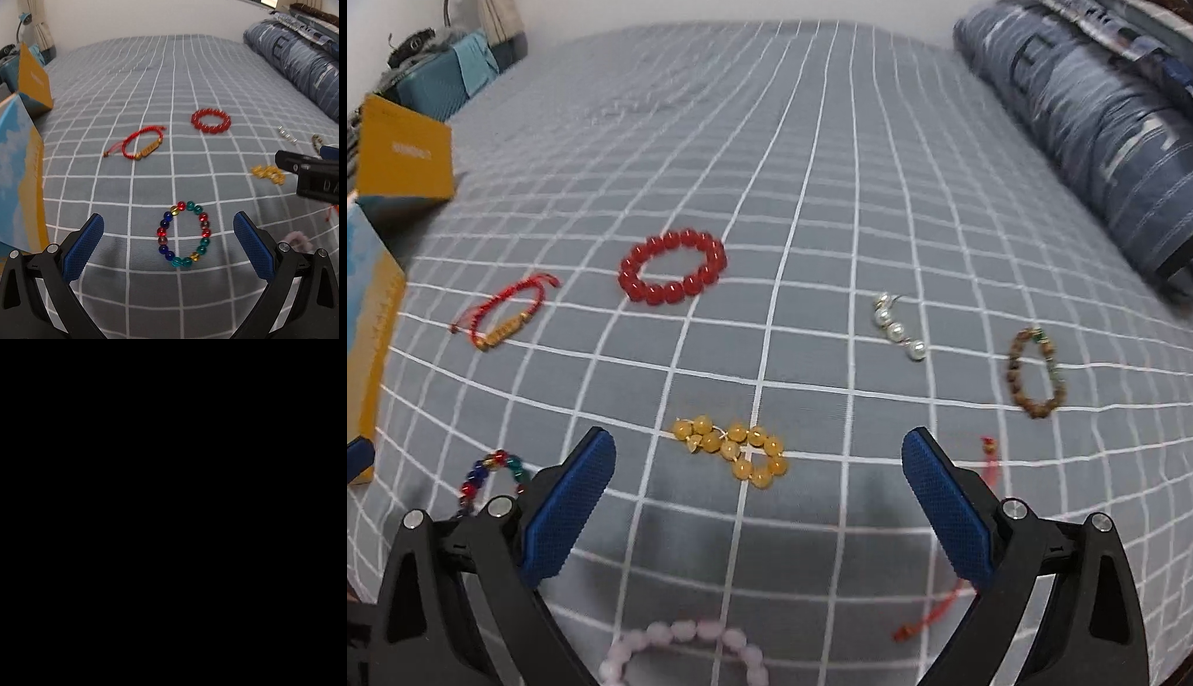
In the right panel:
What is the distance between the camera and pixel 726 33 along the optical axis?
67.5 centimetres

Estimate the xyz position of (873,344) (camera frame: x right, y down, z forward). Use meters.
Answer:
(0.063, 0.001, 0.213)

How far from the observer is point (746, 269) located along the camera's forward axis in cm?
24.8

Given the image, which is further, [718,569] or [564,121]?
[564,121]

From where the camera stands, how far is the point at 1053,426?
0.592ft

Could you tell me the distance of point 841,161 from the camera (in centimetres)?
35.6

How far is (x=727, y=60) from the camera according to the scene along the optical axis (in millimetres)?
599

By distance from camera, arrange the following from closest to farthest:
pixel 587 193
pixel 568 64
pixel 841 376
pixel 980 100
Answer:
pixel 841 376 < pixel 587 193 < pixel 980 100 < pixel 568 64

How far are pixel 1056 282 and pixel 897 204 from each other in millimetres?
172

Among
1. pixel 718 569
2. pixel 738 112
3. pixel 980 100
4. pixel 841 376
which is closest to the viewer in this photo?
pixel 718 569

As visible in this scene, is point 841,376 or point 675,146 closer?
point 841,376

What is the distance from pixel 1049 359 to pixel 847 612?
21.3cm

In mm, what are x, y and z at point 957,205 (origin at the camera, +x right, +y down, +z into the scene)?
(195, -141, 316)

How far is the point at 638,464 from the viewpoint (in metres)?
0.17

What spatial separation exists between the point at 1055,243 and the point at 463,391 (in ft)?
1.81

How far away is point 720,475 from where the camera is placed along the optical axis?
17.0 centimetres

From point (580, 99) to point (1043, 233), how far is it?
797 mm

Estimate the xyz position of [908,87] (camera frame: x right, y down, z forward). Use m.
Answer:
(0.284, -0.511, 0.549)

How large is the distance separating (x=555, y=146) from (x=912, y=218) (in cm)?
48.3

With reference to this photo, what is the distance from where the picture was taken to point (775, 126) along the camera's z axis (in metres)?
0.41

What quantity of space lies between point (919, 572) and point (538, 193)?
18.58 inches

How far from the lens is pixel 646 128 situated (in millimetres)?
411

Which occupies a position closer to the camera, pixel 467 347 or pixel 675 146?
pixel 467 347
